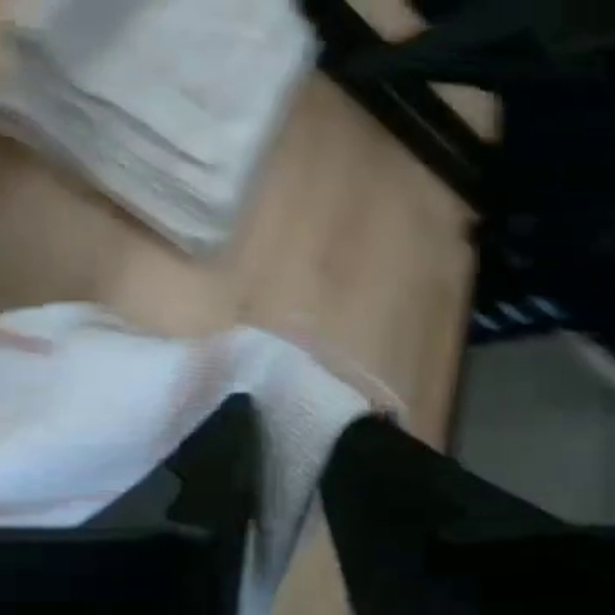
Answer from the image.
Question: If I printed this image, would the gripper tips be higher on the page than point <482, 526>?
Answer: Yes.

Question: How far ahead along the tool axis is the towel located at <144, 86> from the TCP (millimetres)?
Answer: Around 309 mm.

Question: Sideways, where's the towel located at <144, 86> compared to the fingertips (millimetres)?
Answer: Left 75 mm.

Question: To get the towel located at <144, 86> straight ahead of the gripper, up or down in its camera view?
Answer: Up.

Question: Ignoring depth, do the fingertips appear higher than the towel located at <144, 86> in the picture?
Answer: No.

